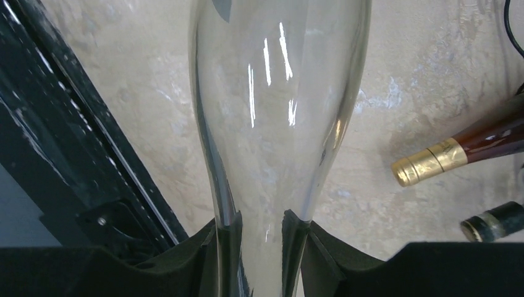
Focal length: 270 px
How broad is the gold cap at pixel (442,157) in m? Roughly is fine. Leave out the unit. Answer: 0.03
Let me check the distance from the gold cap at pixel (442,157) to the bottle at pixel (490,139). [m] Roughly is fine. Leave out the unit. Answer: 0.04
